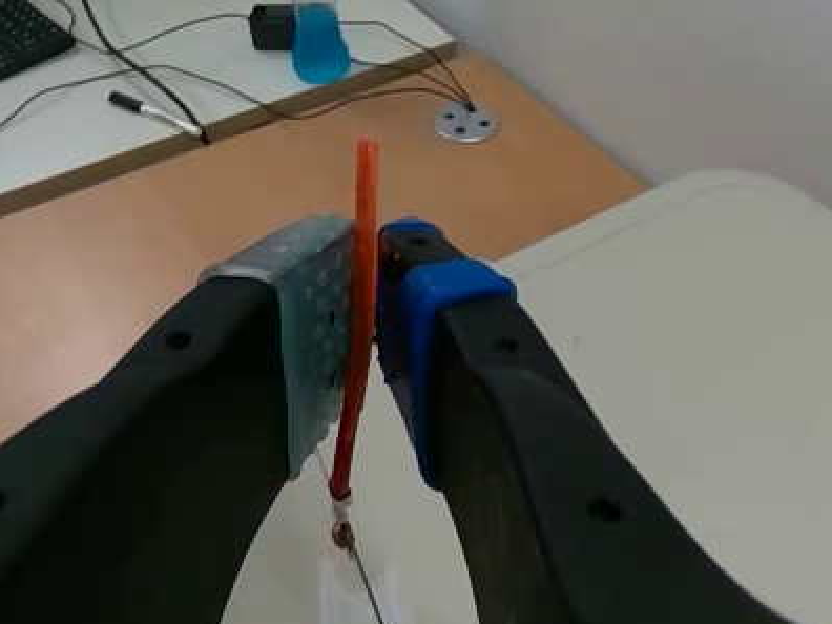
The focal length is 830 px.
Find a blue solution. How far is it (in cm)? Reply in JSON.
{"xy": [320, 55], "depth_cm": 96.8}
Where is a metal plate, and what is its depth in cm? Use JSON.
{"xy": [461, 125], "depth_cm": 93.4}
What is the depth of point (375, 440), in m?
0.40
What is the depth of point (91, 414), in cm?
7.5
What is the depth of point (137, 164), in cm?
89.0
